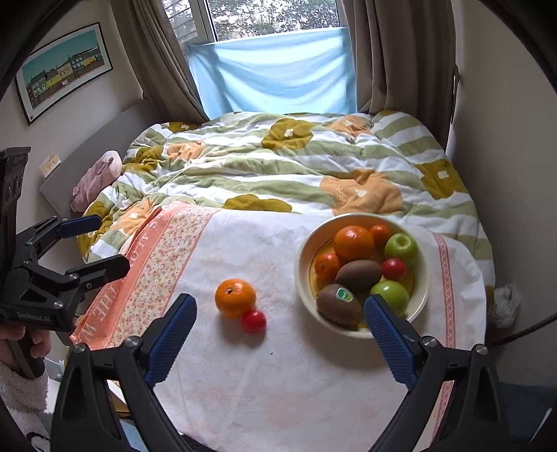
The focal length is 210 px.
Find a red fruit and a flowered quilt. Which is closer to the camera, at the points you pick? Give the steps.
Red fruit: at (253, 320), depth: about 26.4 cm
Flowered quilt: at (278, 167), depth: about 79.9 cm
Compare the depths: 26.4 < 79.9
Answer: red fruit
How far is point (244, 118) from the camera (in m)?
1.094
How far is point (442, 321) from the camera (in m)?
0.225
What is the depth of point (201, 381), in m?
0.235
